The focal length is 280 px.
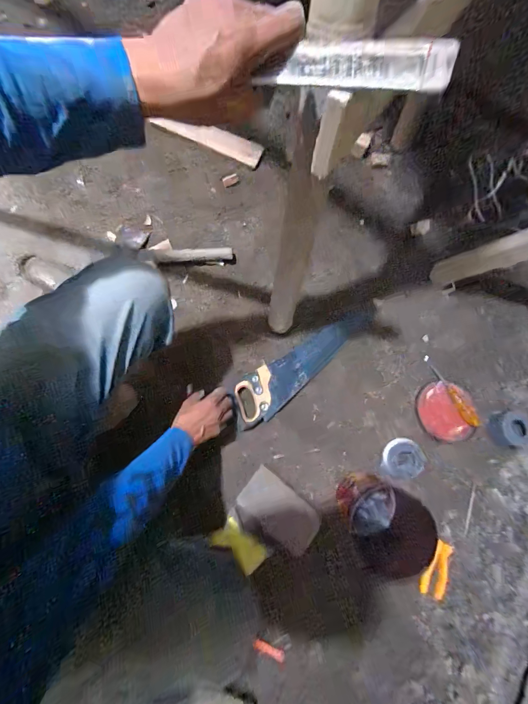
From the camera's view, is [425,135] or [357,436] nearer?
[357,436]

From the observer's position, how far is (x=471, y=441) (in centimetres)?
71.7

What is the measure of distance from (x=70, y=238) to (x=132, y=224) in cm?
15.8

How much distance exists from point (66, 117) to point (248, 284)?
0.54m

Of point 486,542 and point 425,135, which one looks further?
point 425,135

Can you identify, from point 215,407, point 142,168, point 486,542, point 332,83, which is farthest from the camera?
point 142,168

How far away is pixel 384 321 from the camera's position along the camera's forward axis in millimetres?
756

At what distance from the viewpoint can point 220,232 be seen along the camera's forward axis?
0.78 m

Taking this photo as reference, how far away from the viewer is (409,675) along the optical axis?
605mm

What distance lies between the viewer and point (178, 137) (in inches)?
29.95

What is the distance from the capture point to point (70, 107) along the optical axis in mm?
229

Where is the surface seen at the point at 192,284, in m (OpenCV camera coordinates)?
(-0.188, -0.178, 0.744)

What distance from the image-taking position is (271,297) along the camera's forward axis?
762 millimetres

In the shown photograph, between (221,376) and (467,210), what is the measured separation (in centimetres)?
86.3

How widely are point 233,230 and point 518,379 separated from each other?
0.85 m

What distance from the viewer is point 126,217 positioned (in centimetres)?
75.5

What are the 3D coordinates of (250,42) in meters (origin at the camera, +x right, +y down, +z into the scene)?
(-0.011, -0.248, 0.226)

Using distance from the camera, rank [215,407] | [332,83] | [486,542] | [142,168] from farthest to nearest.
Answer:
1. [142,168]
2. [486,542]
3. [215,407]
4. [332,83]

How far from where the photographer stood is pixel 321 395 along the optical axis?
0.74 m

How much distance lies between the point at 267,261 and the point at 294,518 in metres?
0.64

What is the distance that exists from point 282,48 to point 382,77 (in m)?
0.09

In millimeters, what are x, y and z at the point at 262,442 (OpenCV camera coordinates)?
(-5, 223, 693)

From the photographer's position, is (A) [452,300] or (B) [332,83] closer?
(B) [332,83]
